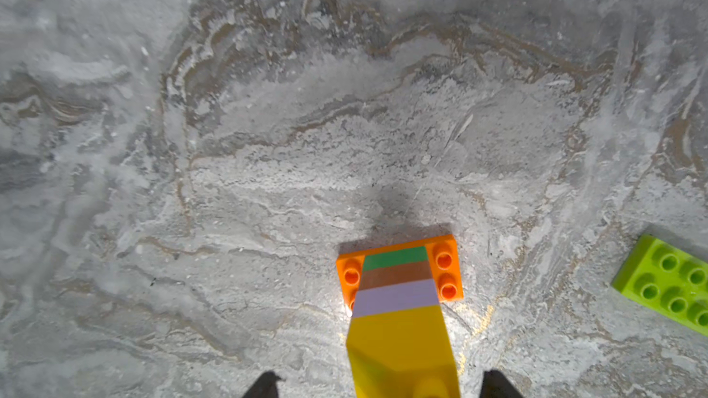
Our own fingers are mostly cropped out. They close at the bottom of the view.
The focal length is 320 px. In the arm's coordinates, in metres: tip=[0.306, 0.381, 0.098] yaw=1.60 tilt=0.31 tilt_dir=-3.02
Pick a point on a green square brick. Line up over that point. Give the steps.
Green square brick: pixel (675, 284)
Where the gripper would land: (385, 391)
Error right in the picture ≈ 0.147 m
Error up in the picture ≈ 0.003 m
Picture right, in the arm's axes = (cos(yaw), sin(yaw)) = (cos(1.60), sin(1.60)) = (-0.029, 1.000)
Picture up, in the arm's axes = (-sin(yaw), cos(yaw)) = (-1.000, -0.029)
Move = error right * picture right + error up * picture up = 0.147 * (-0.029, 1.000) + 0.003 * (-1.000, -0.029) = (-0.007, 0.147) m
Target = tip + move = (0.306, 0.381) + (-0.007, 0.147) = (0.299, 0.528) m
Distance to move = sqrt((-0.007)^2 + 0.147^2) = 0.147 m
Lined up before moving (within 0.02 m)? 0.147 >= 0.02, so no
